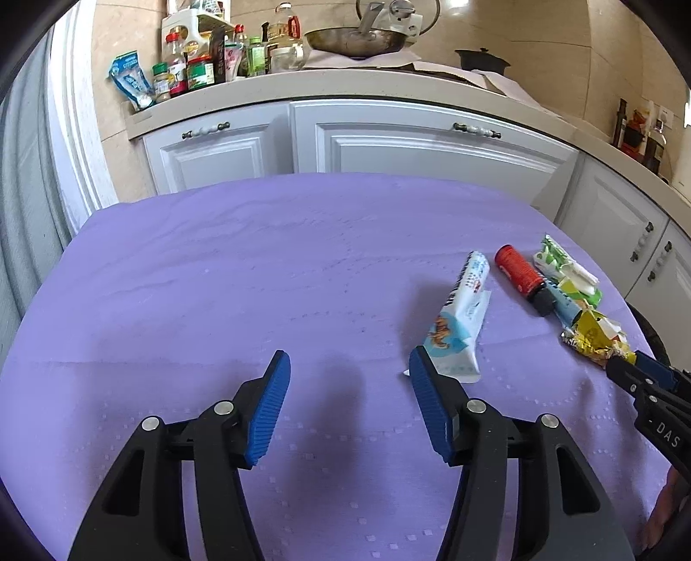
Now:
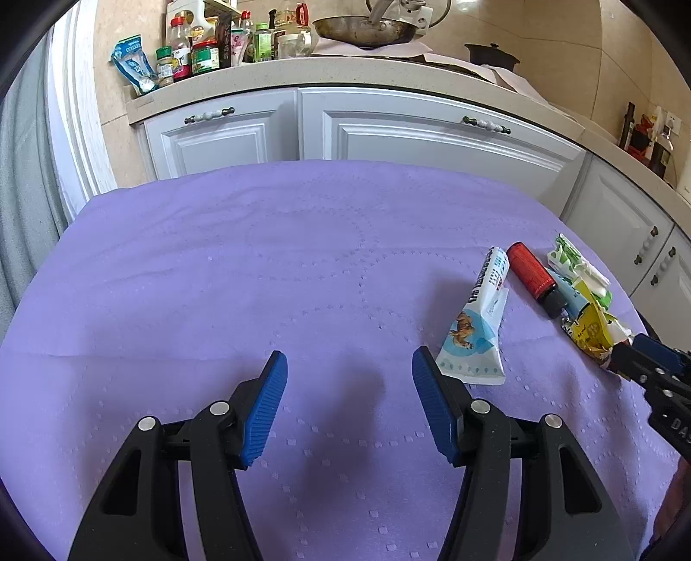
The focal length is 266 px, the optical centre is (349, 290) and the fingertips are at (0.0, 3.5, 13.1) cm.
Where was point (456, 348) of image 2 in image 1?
[434, 349]
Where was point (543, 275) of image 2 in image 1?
[531, 275]
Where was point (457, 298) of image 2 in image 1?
[436, 302]
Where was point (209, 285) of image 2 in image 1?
[205, 295]
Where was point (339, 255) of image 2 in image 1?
[326, 265]
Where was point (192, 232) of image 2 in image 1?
[191, 246]
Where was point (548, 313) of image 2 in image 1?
[538, 311]
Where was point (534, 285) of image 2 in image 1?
[523, 285]
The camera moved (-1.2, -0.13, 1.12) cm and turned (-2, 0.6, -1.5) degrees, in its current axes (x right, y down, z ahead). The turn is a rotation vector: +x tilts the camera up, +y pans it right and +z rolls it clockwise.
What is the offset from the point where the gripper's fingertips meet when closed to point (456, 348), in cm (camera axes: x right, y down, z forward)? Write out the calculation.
Match in image 1: (434, 349)
Lens distortion: too large to triangulate
Estimated depth ≈ 13.6 cm
Right of the camera ≈ 6.0 cm
Down from the camera ≈ 3.2 cm
From the fingertips = (right, down, depth) − fingertips = (6.0, 3.2, 13.6) − (0.0, 3.5, 13.1) = (6.0, -0.3, 0.5) cm
Is that point where the fingertips would close? no
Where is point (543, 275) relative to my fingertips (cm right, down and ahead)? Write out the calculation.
Match in image 1: (531, 275)
Lens distortion: too large to triangulate
Estimated depth ≈ 17.4 cm
Right of the camera ≈ 15.8 cm
Down from the camera ≈ -1.2 cm
From the fingertips = (right, down, depth) − fingertips = (15.8, -1.2, 17.4) − (0.0, 3.5, 13.1) = (15.8, -4.7, 4.3) cm
Is that point where the fingertips would close? no
